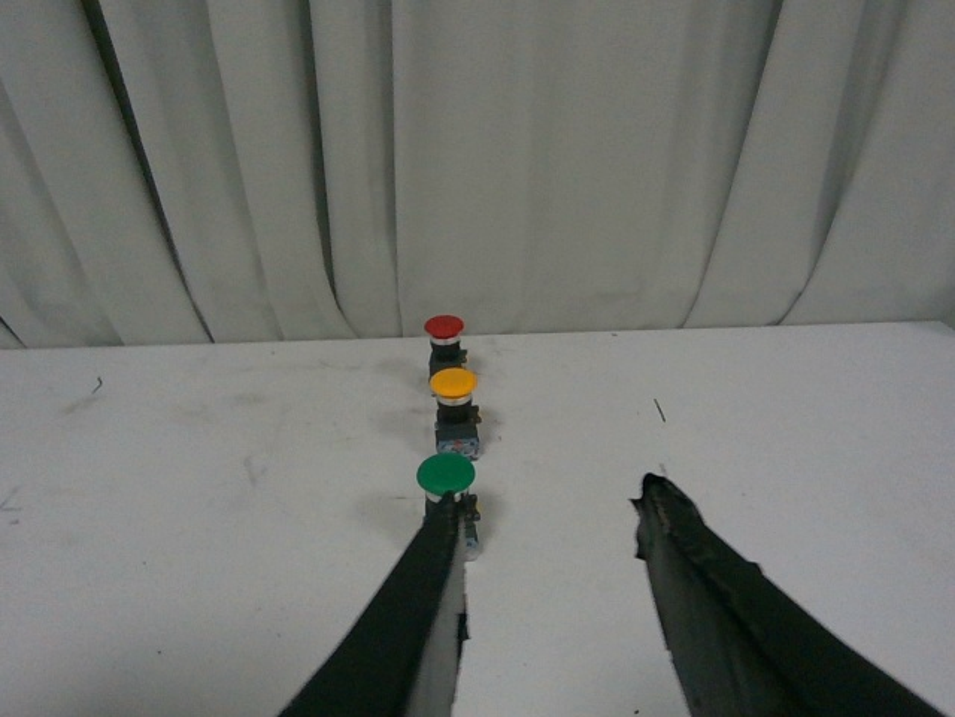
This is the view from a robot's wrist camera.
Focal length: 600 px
1. Along the tool's pointing axis, how far past the tip is the yellow button at pixel (x=455, y=405)? Tell me briefly.
Estimated 32.1 centimetres.
2. Give me the side offset to the yellow button at pixel (x=455, y=405), measured from the fingertips. Answer in a sentence.
I'd say 2.7 centimetres left.
